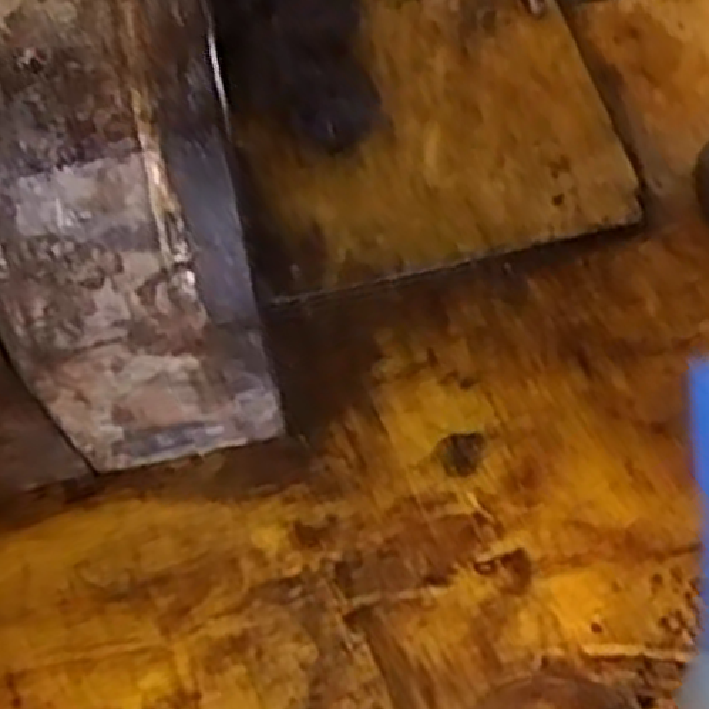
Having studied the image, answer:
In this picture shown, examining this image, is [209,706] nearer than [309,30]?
Yes

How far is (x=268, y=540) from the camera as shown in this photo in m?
0.535

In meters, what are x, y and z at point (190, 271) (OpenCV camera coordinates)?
(-0.059, -0.030, 0.401)

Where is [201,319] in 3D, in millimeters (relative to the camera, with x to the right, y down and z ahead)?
(-57, -14, 417)

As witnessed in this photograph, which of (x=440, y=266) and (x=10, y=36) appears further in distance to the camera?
(x=440, y=266)

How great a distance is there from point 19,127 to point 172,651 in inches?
9.88

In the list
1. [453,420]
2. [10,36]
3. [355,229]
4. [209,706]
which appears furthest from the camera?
[355,229]

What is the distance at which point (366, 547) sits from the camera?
531mm

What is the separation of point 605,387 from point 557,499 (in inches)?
2.57

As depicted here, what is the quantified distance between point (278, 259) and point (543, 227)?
14.9 cm

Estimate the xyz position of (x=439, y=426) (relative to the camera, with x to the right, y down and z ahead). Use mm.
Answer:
(42, 35, 559)

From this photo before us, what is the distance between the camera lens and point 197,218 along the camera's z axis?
0.392 m

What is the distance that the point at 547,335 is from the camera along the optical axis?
1.924 ft

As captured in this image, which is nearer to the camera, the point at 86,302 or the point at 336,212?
the point at 86,302

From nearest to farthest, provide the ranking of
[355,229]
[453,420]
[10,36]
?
[10,36], [453,420], [355,229]

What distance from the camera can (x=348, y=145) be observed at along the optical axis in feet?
2.109

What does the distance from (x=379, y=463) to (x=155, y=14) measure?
0.257 m

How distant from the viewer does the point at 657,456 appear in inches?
21.44

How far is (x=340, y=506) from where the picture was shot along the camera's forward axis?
0.542 meters

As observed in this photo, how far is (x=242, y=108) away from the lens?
2.063 feet

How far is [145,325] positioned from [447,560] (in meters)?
0.196

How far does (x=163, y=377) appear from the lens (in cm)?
45.4

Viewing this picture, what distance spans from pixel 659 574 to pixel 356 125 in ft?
0.979
